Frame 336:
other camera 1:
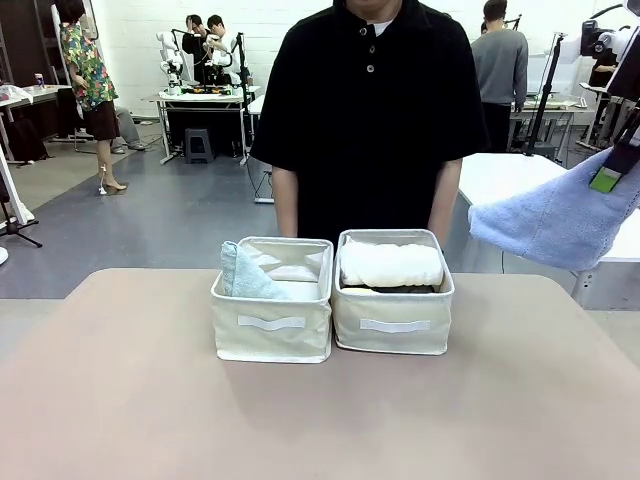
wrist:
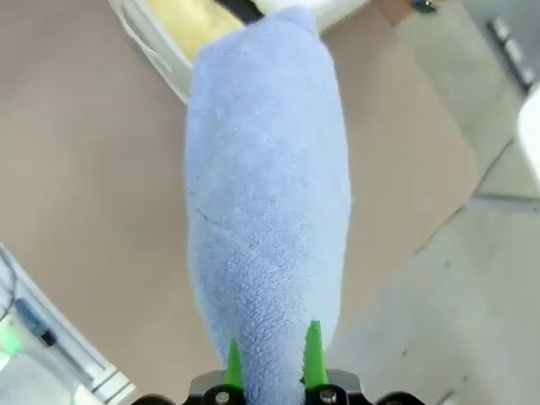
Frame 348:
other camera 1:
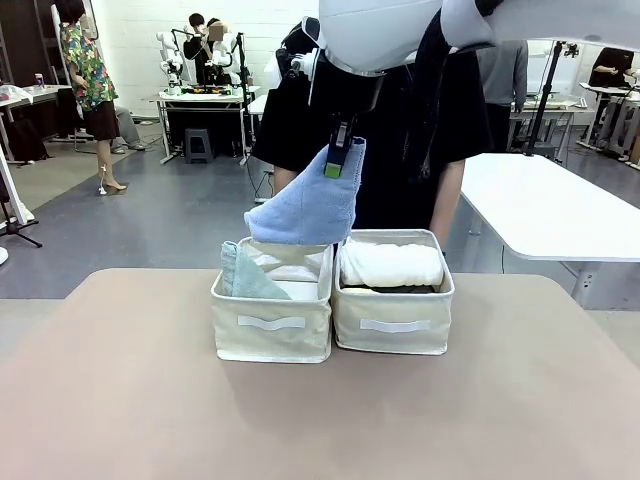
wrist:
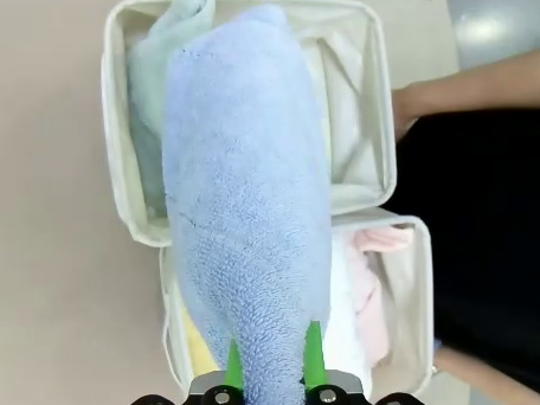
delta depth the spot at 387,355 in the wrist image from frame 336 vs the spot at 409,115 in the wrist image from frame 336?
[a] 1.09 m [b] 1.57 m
a
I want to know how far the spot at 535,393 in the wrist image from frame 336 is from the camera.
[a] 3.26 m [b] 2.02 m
b
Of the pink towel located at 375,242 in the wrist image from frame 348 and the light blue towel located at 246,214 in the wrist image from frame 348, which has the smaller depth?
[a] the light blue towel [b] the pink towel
a
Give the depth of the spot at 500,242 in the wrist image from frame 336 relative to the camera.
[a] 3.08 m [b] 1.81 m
b
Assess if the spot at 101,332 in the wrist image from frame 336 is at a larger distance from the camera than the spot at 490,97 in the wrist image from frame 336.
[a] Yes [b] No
b
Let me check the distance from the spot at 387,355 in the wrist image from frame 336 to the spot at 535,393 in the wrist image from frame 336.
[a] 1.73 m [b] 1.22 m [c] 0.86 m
b
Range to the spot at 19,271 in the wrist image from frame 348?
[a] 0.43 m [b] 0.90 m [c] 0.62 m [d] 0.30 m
a
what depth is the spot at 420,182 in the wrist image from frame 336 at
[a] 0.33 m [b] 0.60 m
b
